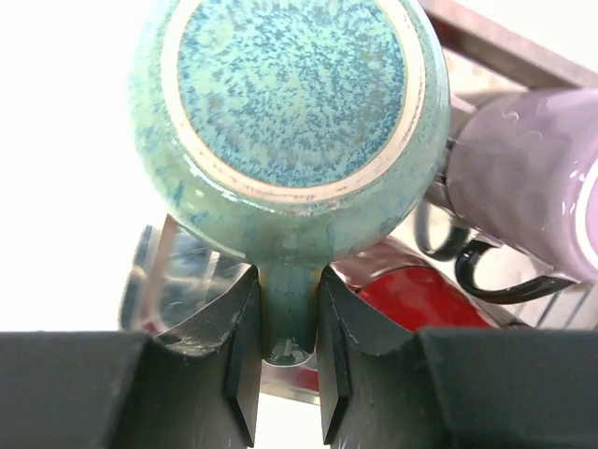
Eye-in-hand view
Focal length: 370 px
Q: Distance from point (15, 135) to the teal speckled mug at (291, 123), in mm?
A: The distance is about 178 mm.
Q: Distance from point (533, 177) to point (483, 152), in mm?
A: The distance is about 39 mm.
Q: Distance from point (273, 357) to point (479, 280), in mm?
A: The distance is about 185 mm.
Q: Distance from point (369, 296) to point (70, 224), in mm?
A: The distance is about 179 mm.
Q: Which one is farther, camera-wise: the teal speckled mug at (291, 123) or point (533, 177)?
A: Point (533, 177) is the more distant one.
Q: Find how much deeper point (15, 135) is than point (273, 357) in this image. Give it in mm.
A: That's about 72 mm.
